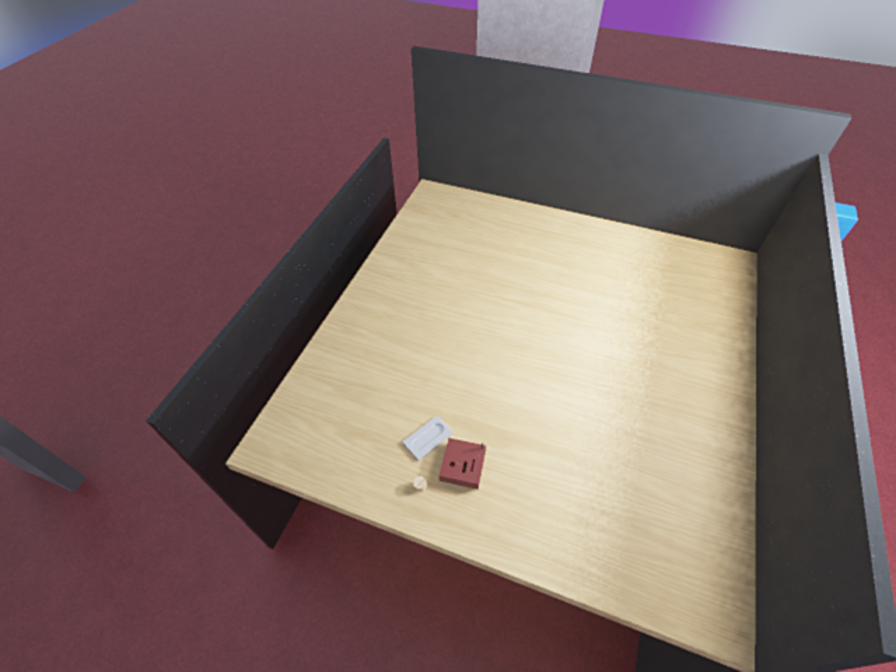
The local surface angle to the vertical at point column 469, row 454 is 88°.
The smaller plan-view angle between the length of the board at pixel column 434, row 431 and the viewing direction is 50°.
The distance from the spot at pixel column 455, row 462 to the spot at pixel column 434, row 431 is 10.1 centimetres.
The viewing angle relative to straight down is 38°.
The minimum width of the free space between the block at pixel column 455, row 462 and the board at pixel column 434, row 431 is 1.0 centimetres.
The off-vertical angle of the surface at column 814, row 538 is 0°.
